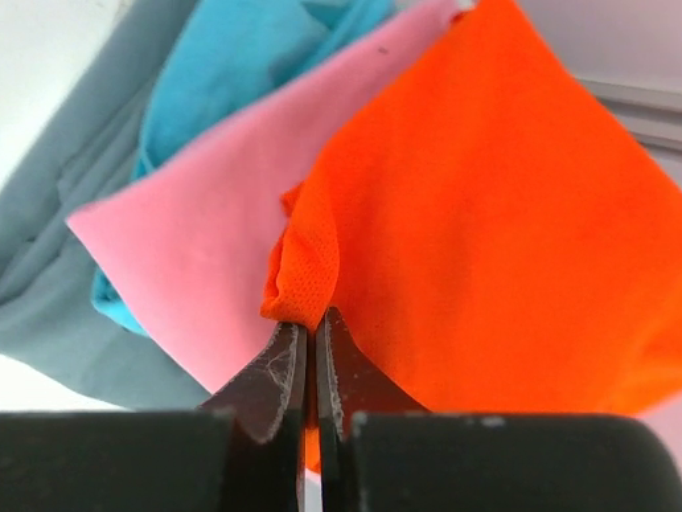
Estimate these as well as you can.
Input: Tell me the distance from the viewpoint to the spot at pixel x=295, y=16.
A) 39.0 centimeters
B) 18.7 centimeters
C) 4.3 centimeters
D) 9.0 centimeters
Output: B) 18.7 centimeters
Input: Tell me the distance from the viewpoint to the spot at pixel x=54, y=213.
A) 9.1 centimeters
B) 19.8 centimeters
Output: B) 19.8 centimeters
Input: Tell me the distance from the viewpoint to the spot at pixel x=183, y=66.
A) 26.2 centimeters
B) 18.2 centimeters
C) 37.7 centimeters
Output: B) 18.2 centimeters
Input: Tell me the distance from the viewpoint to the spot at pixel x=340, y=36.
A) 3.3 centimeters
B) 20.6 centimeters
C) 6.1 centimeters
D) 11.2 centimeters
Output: B) 20.6 centimeters
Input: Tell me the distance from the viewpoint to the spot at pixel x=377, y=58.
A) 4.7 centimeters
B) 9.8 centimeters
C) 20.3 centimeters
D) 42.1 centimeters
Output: C) 20.3 centimeters
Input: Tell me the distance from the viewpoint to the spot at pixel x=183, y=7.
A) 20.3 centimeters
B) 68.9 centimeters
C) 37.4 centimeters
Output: A) 20.3 centimeters
